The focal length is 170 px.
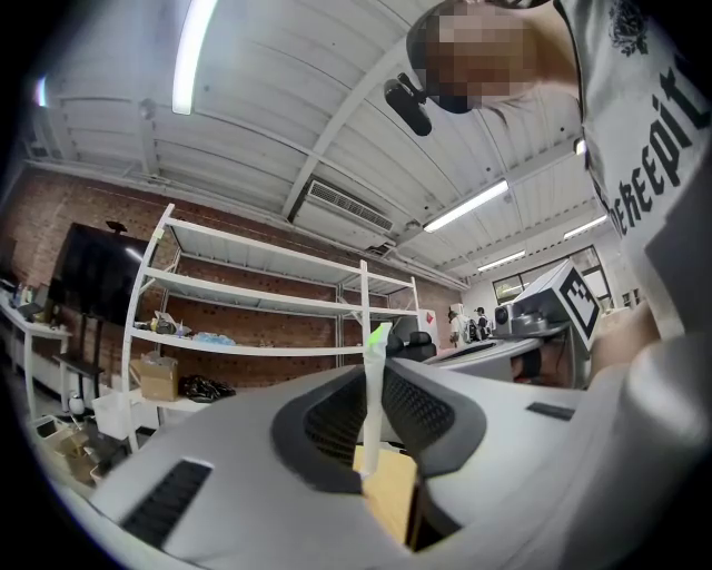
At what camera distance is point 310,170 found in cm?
139.9

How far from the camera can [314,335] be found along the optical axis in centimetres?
182.5

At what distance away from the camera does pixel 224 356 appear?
119.7 centimetres

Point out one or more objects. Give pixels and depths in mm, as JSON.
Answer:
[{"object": "brick wall", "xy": [258, 327], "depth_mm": 1484}]

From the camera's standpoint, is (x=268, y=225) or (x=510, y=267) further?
(x=510, y=267)

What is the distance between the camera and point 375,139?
4.142 feet

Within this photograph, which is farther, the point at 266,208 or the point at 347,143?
the point at 266,208

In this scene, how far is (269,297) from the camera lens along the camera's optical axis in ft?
3.650

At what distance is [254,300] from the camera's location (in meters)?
1.292

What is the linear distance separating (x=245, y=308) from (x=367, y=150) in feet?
6.350

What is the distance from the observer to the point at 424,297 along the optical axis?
11.579ft

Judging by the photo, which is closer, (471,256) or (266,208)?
(266,208)

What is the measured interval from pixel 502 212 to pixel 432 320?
6.674 ft

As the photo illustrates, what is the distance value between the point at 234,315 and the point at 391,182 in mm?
2157

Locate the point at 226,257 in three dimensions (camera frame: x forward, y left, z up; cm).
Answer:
(131.9, 126.4, 25.5)

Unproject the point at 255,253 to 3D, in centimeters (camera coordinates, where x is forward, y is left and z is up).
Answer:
(128.7, 90.8, 27.1)

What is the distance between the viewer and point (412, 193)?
6.176 feet

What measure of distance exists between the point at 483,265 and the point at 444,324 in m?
1.700
